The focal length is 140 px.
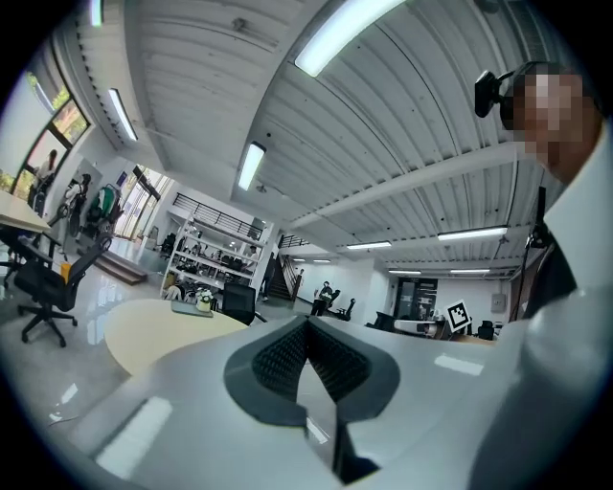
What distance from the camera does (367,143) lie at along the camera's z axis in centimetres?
139.6

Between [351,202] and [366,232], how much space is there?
1487 mm

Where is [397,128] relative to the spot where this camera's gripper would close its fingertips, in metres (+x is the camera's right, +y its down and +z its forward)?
(0.945, -1.233, 0.992)

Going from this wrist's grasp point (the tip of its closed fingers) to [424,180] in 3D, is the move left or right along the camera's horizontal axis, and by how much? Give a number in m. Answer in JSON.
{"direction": "right", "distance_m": 1.434}

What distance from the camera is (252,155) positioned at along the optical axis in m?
1.579

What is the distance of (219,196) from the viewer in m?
3.385

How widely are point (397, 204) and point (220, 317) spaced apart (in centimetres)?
289.5

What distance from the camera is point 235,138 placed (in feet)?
5.659

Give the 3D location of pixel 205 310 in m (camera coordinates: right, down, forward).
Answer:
(-0.838, 0.571, 0.997)

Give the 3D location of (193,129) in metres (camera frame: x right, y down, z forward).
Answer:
(-1.774, -1.800, 1.580)

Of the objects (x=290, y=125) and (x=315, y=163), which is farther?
(x=315, y=163)

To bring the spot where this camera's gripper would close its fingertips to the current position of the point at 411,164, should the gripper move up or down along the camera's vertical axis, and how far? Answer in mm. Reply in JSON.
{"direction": "up", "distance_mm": 1036}

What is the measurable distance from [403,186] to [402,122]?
793 millimetres

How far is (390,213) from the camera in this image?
251.9cm

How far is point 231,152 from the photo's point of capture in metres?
2.034

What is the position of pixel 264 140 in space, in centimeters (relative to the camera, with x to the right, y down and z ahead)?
(-56.8, -143.1, 172.1)

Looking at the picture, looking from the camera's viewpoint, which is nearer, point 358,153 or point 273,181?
point 358,153

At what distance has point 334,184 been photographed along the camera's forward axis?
2266 mm

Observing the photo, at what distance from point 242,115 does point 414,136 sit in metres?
1.997

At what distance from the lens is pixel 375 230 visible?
3.288 meters

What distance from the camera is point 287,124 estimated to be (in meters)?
1.434

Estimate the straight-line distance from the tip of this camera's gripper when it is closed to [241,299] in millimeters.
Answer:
1940

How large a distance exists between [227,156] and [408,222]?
12.022ft

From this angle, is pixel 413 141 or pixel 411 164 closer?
pixel 413 141

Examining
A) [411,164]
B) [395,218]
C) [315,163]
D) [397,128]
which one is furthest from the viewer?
[395,218]

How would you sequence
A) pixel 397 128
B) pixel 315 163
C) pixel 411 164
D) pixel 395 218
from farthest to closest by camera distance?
1. pixel 395 218
2. pixel 315 163
3. pixel 411 164
4. pixel 397 128

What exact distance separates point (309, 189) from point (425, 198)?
198.0 cm
